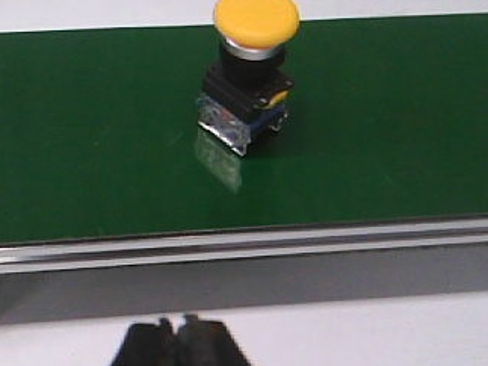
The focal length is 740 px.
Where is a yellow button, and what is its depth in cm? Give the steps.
Location: (253, 15)
Edges: (215, 17), (298, 17)
Size in the image = 298 - 215 = 83 px
Actual size: about 3.6 cm
Depth = focal length * actual size / size in the image = 740 * 3.6 / 83 = 32.1 cm
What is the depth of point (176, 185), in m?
0.359
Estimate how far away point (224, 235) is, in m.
0.342
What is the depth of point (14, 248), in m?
0.334
